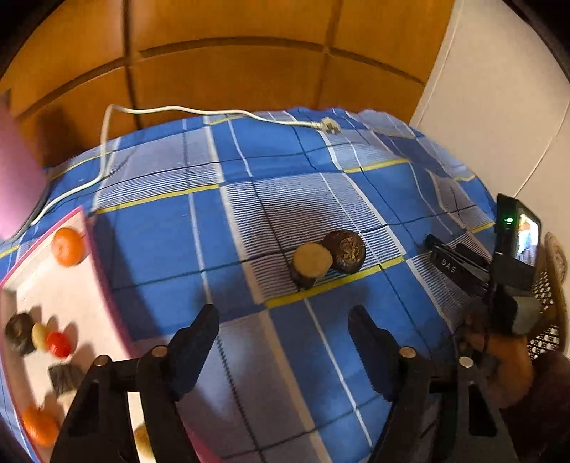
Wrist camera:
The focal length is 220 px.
Query: Is the plug set back farther from the camera than pixel x=208, y=247? Write 1 for yes and 0 for no. Not visible? Then just say "none".
Result: 1.
Query: closest to cam between pixel x=219, y=240 and pixel x=379, y=402? Tell me briefly.
Result: Pixel x=379, y=402, by the look of it.
Query: How far is pixel x=233, y=393 away from pixel x=449, y=141 (inches)? Tell me briefly.
Result: Looks like 29.8 in.
